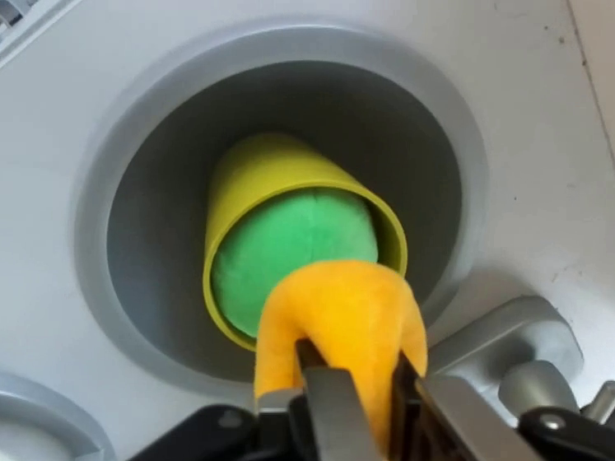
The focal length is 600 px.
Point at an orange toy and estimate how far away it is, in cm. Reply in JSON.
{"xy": [341, 304], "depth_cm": 15.4}
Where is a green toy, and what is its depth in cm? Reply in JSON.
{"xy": [308, 228], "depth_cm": 20.1}
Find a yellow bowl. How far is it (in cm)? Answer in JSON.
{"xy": [272, 166], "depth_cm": 20.6}
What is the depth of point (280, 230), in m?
0.201
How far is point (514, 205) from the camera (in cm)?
24.6
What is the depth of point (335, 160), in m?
0.241
